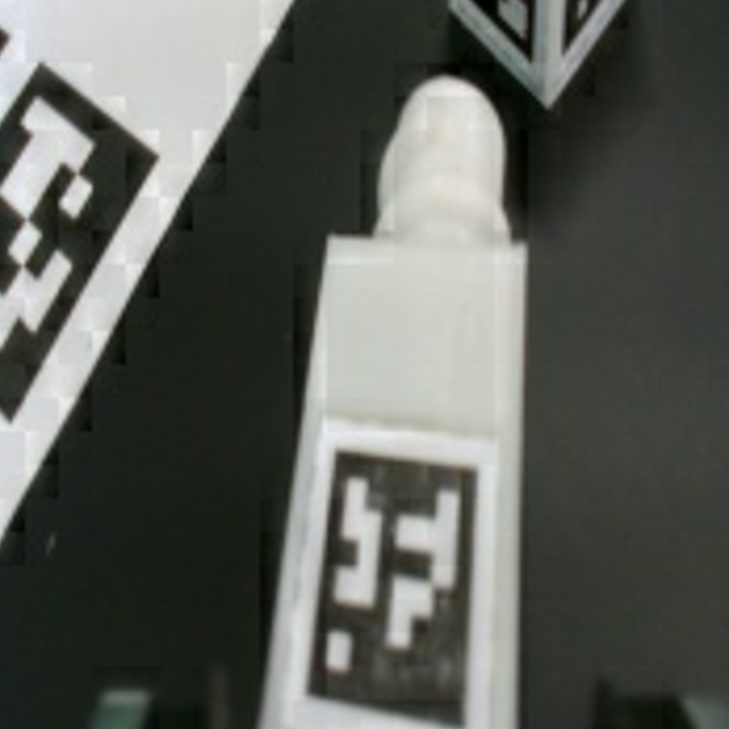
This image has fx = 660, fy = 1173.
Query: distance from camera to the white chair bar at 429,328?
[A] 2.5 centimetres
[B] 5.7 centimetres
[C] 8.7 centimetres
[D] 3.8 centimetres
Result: C
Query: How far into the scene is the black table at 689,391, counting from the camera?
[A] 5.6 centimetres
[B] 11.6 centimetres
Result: B
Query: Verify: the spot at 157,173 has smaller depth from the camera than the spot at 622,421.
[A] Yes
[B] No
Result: B
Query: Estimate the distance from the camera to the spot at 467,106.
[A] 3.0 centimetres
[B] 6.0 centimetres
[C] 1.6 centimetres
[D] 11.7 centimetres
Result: D
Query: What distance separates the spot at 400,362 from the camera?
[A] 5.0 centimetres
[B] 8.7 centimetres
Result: B
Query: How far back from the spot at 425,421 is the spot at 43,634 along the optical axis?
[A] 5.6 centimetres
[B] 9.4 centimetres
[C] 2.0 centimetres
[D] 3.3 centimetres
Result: D
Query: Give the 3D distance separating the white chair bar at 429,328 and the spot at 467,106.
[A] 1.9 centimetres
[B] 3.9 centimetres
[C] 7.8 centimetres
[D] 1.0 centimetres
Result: B
